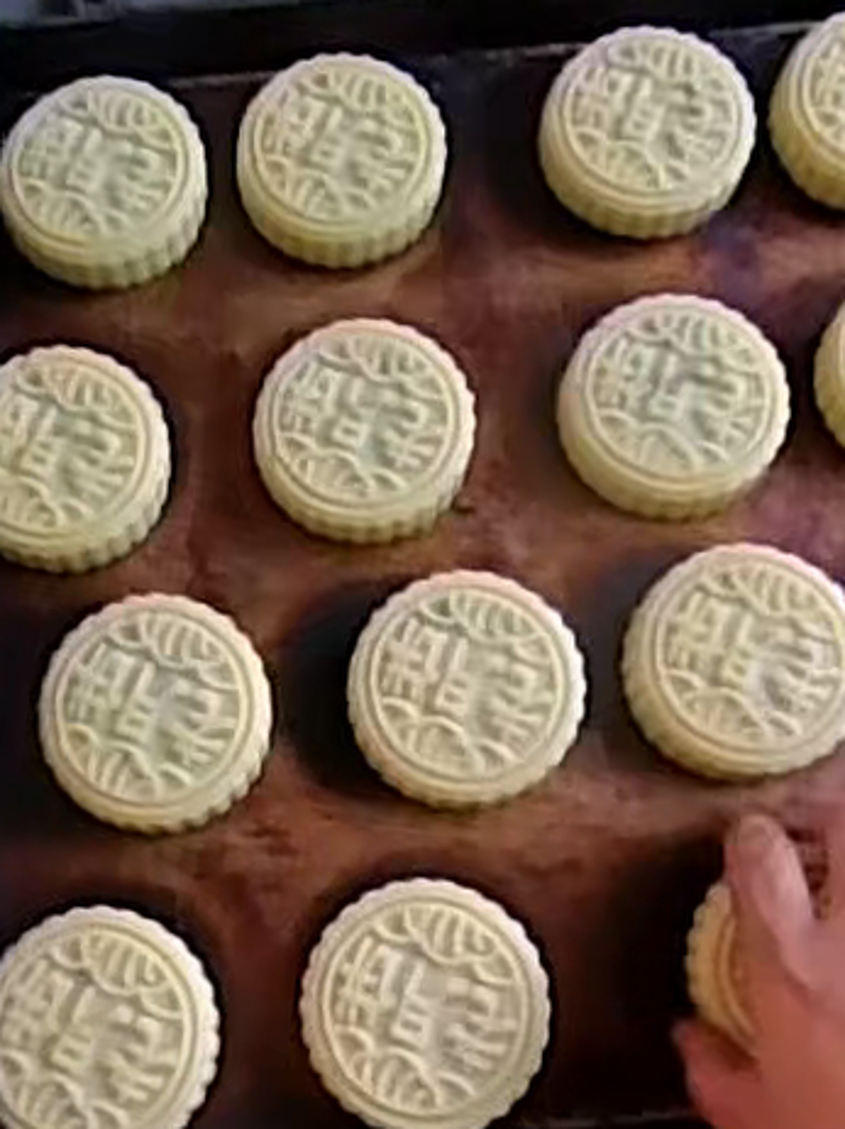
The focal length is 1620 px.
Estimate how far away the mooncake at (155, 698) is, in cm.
50.9
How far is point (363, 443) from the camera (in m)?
0.521
